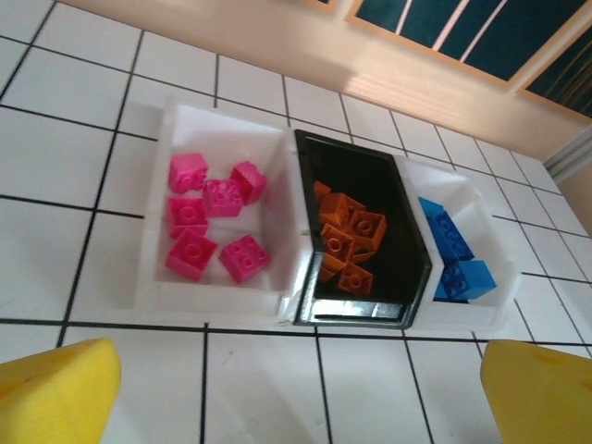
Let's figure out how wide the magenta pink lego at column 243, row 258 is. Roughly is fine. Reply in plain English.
I'd say 3 cm.

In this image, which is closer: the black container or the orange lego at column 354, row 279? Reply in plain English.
The orange lego is closer.

